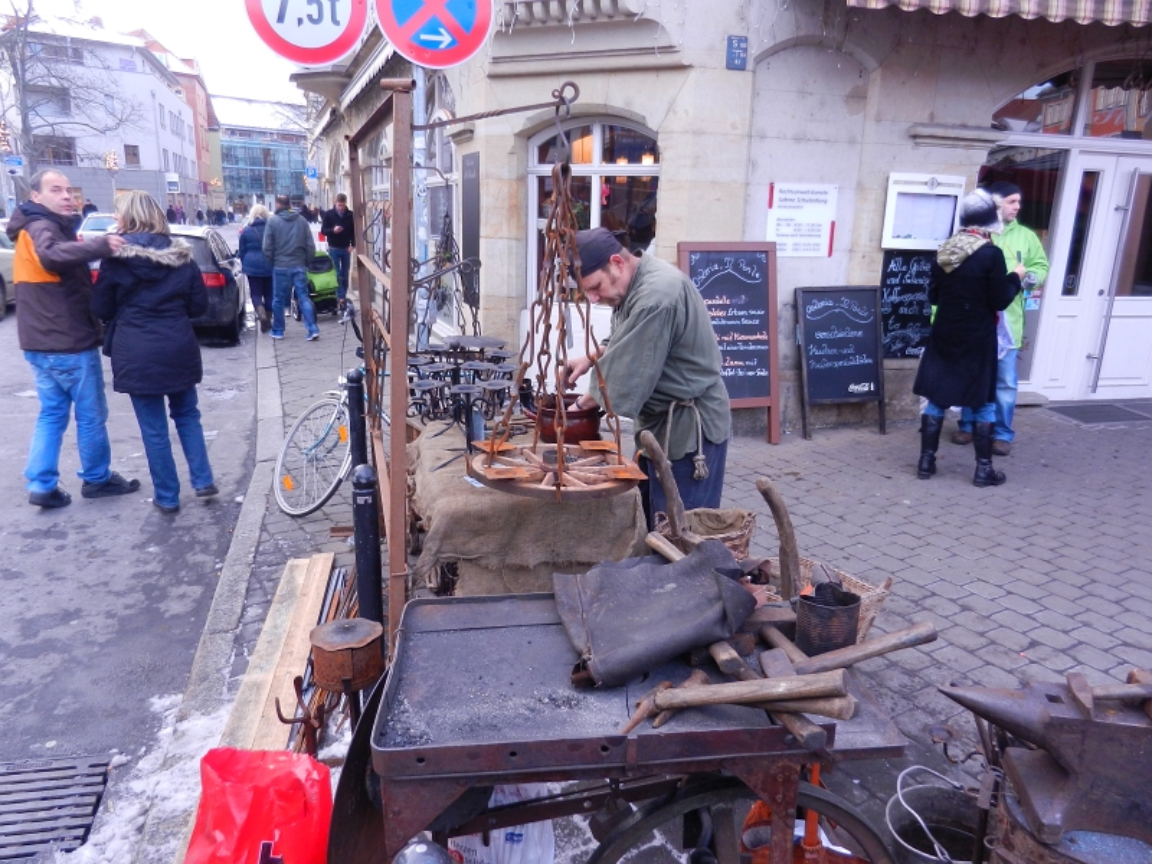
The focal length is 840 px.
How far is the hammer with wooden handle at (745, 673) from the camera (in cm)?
189.5
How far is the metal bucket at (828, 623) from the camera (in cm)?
217.0
